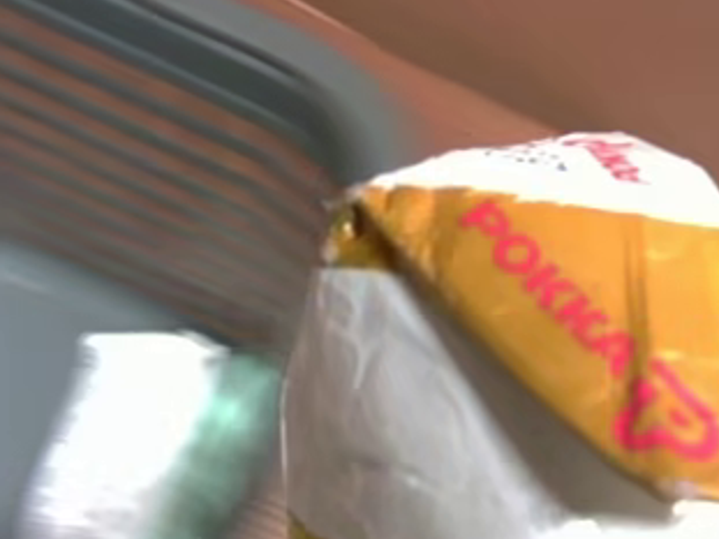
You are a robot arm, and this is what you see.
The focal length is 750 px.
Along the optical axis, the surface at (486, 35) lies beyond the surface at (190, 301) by 17.2 cm.
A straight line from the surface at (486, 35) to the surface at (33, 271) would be 39.3 cm long.
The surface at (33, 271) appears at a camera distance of 49.8 cm.
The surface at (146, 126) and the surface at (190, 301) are 14.6 cm apart.
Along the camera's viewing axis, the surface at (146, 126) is 33.9 cm out.
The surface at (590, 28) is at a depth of 57.6 cm.
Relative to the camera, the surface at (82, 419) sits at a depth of 43.2 cm.
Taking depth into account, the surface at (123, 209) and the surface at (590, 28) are 38.1 cm apart.
